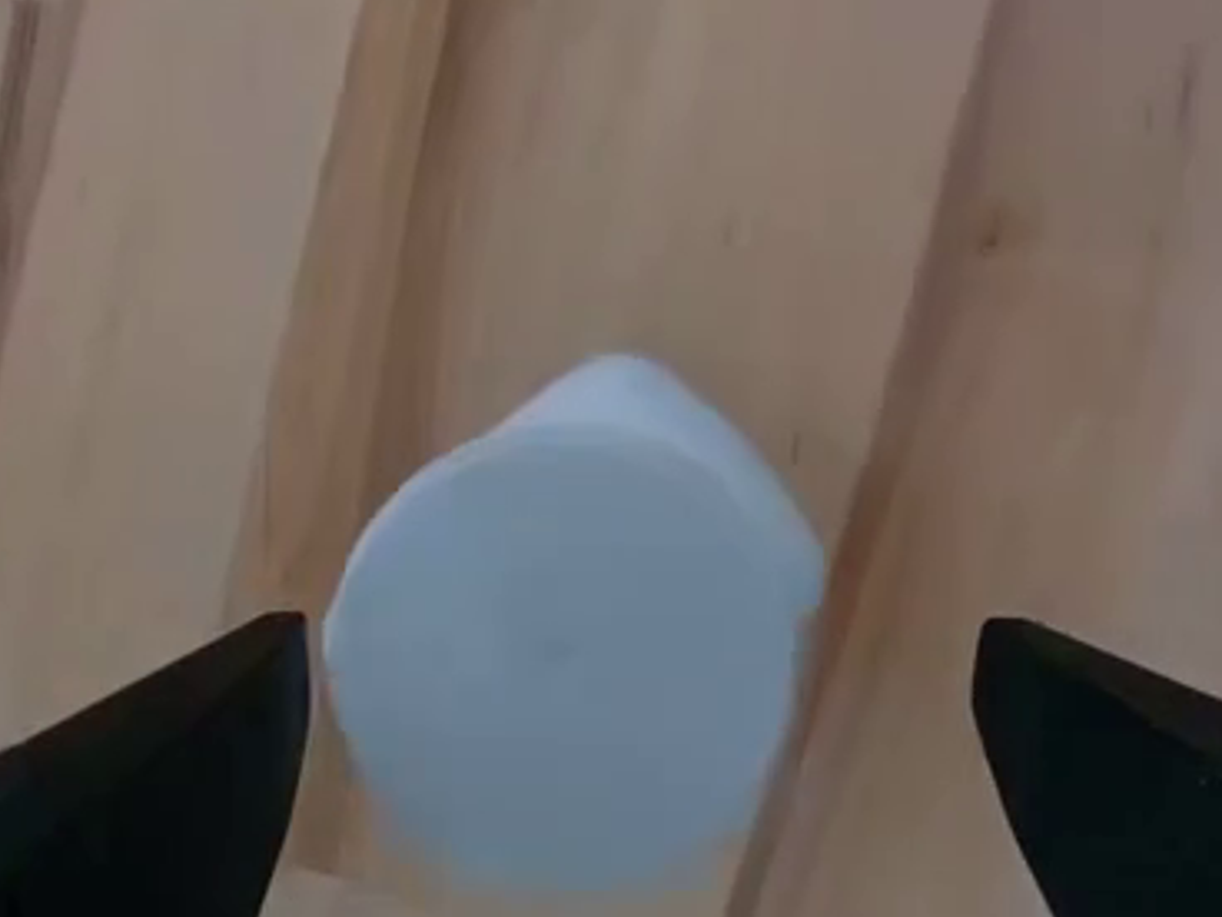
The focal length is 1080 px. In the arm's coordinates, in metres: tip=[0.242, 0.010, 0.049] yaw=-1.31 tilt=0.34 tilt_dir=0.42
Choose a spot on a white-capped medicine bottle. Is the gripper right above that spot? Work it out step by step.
White-capped medicine bottle: at (572, 629)
Spot straight below the gripper: (664, 675)
Error right in the image: about -0.007 m
Error up in the image: about 0.007 m
Image right, in the arm's axes = (cos(yaw), sin(yaw)) = (cos(-1.31), sin(-1.31)) = (0.258, -0.966)
Image up, in the arm's axes = (-sin(yaw), cos(yaw)) = (0.966, 0.258)
Move = error right * image right + error up * image up = -0.007 * (0.258, -0.966) + 0.007 * (0.966, 0.258) = (0.005, 0.009) m
Target = tip + move = (0.242, 0.010) + (0.005, 0.009) = (0.247, 0.019) m
Length of the move = sqrt(0.005^2 + 0.009^2) = 0.010 m
Lined up (within 0.02 m)? 0.010 < 0.02, so yes
